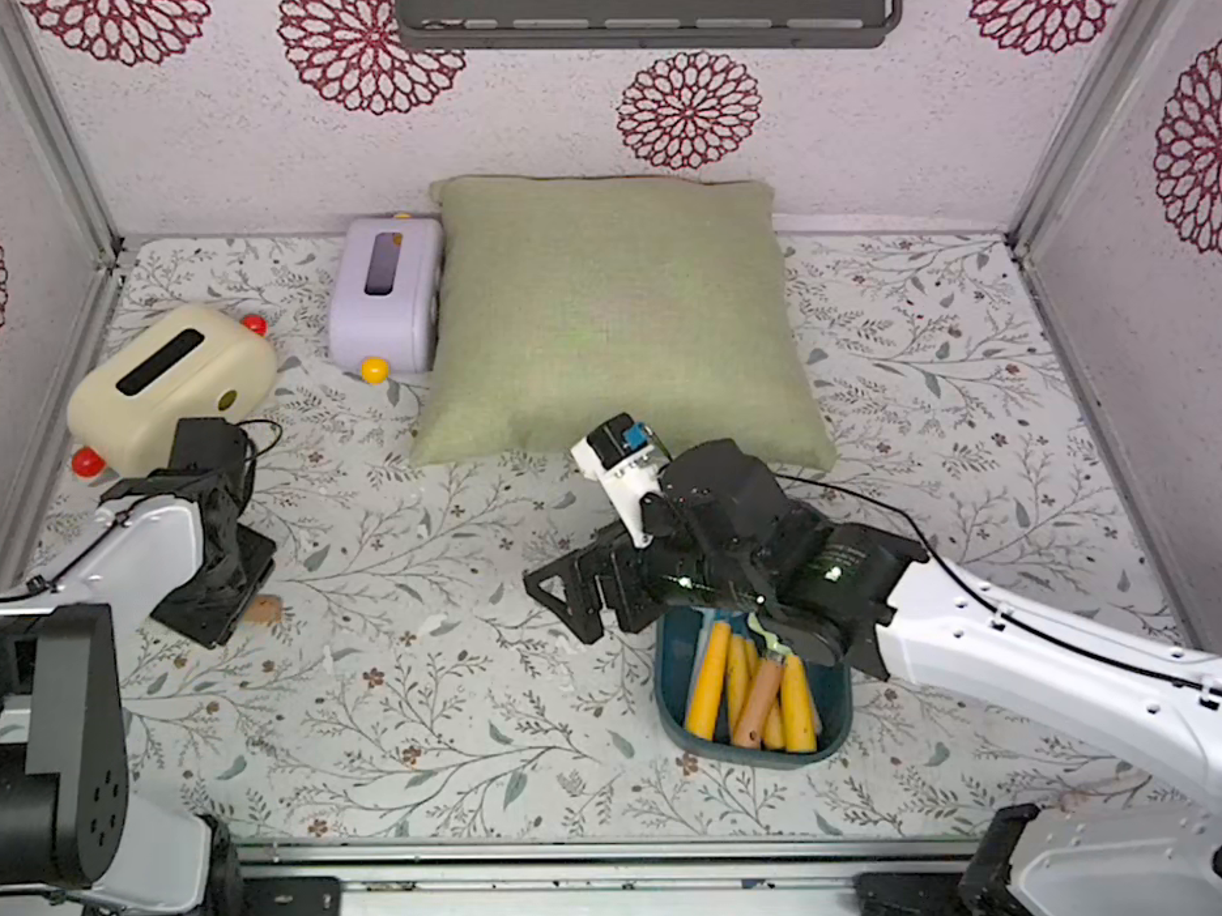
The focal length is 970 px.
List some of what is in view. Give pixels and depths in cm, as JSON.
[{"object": "purple toy toaster box", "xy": [390, 278], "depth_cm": 106.7}]
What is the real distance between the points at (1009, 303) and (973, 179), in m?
0.17
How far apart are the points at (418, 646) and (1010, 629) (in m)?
0.55
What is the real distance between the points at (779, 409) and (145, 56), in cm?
78.1
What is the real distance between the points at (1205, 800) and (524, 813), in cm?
51.2
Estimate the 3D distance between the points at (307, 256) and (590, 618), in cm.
69.6
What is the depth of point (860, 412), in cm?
107.6
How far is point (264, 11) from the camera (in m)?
1.04
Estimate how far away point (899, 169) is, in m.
1.23
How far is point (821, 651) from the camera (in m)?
0.58
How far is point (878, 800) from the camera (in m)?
0.82
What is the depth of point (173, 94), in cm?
111.3
